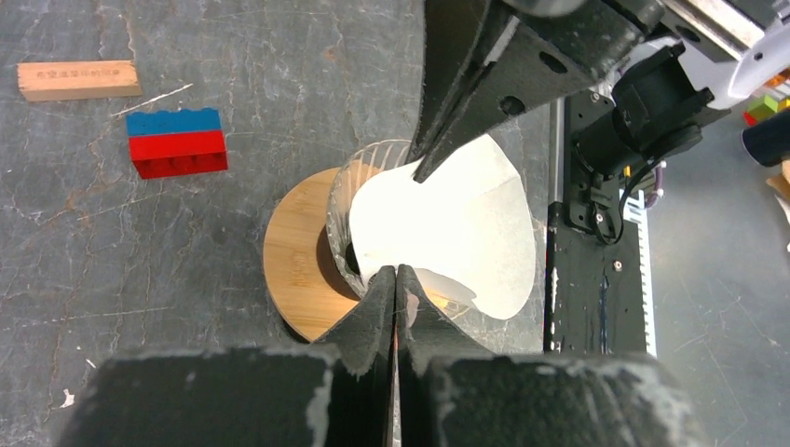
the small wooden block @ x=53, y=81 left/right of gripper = left
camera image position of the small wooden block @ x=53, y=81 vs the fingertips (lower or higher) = higher
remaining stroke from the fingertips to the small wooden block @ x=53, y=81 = 19.6 centimeters
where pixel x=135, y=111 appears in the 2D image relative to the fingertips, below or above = above
